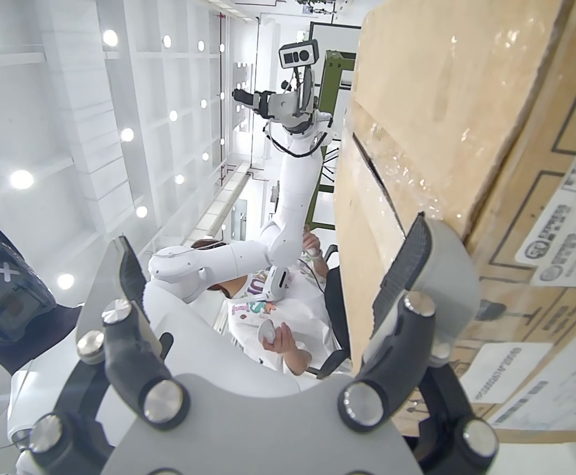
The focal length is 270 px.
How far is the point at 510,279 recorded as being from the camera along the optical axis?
0.09 metres

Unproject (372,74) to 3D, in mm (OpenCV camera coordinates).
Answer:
(70, -136, 212)

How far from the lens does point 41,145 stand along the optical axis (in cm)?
307.3

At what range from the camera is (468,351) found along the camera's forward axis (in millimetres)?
109

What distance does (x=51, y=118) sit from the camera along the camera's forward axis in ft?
10.30

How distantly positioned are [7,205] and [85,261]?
1.30 m

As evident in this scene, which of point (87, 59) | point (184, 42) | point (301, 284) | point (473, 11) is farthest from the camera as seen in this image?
point (184, 42)

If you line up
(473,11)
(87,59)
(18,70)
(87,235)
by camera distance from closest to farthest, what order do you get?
(473,11) < (18,70) < (87,59) < (87,235)

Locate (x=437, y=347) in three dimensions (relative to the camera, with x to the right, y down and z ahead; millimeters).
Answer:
(42, 32, 78)

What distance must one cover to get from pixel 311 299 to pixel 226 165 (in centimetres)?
663.1

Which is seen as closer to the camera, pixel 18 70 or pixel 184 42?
pixel 18 70

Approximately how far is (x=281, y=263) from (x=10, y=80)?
13.853 feet

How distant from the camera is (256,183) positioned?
6621 millimetres

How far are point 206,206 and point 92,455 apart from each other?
268.79 inches

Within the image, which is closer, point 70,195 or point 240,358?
point 240,358

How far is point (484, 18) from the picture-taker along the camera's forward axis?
0.07 meters

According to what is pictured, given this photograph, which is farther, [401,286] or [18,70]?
[18,70]

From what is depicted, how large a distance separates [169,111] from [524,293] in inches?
237.26

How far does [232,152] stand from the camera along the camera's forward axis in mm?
6893

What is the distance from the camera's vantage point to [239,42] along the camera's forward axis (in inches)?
229.70

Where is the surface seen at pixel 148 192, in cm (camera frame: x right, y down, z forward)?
(-267.8, -84.7, 480.6)

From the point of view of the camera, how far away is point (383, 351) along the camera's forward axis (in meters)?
0.07

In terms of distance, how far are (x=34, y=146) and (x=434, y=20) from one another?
4.54m
